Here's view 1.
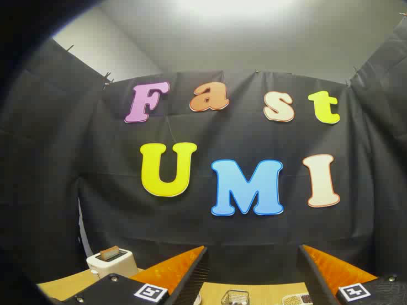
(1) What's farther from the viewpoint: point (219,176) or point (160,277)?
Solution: Point (219,176).
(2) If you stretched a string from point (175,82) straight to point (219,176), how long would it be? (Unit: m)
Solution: 0.767 m.
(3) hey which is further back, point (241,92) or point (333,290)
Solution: Point (241,92).
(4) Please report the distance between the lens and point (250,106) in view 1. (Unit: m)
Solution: 0.931 m.
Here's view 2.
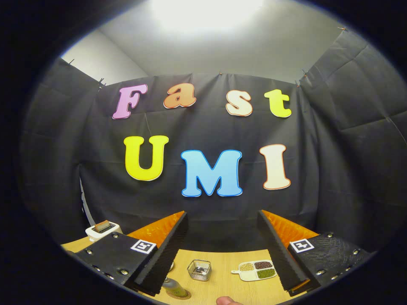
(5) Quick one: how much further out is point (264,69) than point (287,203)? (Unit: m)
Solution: 1.008 m.
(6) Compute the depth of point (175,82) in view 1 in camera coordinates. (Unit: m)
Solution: 1.111 m.
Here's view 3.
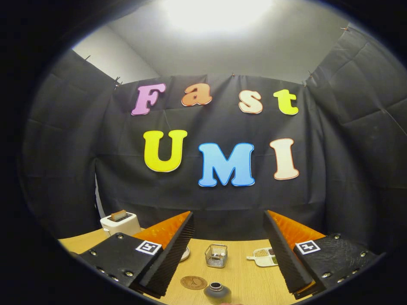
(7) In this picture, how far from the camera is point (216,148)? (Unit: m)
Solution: 0.837 m.
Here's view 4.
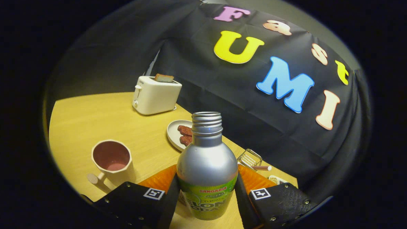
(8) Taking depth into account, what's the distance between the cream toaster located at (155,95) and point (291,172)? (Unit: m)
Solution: 0.981 m.
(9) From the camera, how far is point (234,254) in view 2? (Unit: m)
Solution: 0.518 m.
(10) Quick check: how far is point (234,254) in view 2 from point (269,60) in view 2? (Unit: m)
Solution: 2.508 m.
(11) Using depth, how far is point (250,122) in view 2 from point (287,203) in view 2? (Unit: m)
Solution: 0.599 m.
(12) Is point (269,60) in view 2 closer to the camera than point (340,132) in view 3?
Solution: No.
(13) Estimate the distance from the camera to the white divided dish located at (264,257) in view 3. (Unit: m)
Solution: 0.391 m.
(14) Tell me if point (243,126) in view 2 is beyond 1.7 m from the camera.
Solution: No.
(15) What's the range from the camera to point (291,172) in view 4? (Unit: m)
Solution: 0.483 m.
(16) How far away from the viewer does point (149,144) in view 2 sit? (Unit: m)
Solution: 0.807 m.
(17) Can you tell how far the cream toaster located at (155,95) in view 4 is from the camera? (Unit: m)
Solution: 0.453 m.
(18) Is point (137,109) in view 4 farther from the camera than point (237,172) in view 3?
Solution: No.
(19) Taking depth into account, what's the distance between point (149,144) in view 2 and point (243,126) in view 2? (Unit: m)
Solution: 0.576 m.
